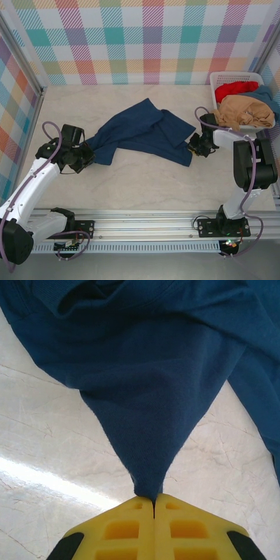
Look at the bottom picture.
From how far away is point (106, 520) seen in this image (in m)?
0.071

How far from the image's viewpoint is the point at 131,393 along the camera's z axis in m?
0.160

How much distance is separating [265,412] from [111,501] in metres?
0.214

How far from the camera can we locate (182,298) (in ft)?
0.630

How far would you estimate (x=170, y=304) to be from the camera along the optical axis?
0.191 metres

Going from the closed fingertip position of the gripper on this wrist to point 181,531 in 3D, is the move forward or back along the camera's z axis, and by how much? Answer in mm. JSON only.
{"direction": "back", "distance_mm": 21}

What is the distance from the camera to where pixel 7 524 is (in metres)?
0.204

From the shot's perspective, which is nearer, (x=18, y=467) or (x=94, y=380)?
(x=94, y=380)

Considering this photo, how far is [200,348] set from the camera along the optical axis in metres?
0.204

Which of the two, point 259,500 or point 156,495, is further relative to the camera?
point 259,500

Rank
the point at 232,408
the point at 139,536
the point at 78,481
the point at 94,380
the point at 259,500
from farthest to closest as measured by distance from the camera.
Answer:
the point at 259,500, the point at 232,408, the point at 78,481, the point at 94,380, the point at 139,536

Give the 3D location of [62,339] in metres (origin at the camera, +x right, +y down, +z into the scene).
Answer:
(-0.059, -0.062, 0.179)

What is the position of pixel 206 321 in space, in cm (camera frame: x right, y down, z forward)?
(6.2, -9.1, 20.8)

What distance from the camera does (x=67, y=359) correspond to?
0.594 ft

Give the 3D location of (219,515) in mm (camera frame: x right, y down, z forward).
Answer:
(111, 133, 312)

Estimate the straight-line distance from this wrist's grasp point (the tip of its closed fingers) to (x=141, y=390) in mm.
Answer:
86

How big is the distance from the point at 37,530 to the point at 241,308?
286mm

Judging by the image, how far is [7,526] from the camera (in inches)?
8.05

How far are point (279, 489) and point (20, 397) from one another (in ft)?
1.264

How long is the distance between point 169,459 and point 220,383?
14.4 cm

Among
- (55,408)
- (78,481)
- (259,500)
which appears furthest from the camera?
(259,500)

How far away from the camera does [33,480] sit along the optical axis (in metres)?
0.203

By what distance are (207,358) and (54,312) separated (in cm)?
13.7

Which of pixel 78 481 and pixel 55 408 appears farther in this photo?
pixel 78 481

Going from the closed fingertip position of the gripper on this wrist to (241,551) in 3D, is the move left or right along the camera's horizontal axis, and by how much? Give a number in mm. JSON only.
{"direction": "right", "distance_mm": 19}

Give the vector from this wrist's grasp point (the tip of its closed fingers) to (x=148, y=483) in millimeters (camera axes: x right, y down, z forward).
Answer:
(-2, -8, 9)

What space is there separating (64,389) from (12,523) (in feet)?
0.418
